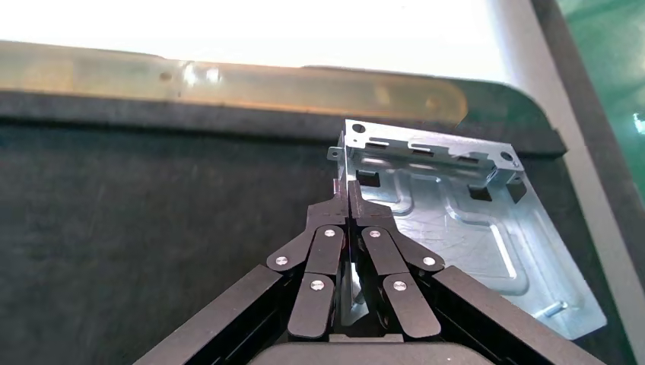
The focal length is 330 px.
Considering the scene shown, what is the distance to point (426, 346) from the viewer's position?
65mm

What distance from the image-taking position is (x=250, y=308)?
0.082m

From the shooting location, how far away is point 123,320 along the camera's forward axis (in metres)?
0.148

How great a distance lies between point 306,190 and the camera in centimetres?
18.6

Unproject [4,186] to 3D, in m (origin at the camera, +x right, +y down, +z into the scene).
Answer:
(-0.162, 0.000, 0.166)

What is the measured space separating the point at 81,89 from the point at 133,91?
0.093 feet

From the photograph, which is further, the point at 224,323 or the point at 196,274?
the point at 196,274

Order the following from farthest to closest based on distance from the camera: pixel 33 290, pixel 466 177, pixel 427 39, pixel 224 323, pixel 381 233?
pixel 427 39
pixel 466 177
pixel 33 290
pixel 381 233
pixel 224 323

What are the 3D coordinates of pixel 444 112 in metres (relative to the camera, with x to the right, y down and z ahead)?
(0.082, -0.050, 0.227)

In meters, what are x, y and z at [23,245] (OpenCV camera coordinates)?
(-0.143, 0.029, 0.156)

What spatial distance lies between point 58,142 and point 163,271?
94 mm

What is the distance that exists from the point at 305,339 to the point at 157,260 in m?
0.118

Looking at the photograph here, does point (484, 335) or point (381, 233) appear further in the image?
point (381, 233)

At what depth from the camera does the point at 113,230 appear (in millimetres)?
163

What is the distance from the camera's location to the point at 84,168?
0.174 metres

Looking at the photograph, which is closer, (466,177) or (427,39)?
(466,177)

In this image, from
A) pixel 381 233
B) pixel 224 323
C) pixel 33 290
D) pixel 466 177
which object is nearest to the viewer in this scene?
pixel 224 323

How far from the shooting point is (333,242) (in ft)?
0.358

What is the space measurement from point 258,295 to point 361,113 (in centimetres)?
15.4

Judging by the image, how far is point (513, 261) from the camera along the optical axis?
0.166m

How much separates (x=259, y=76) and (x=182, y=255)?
12.0cm

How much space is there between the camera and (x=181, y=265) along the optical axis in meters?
0.161

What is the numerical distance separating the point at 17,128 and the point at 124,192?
7.1cm
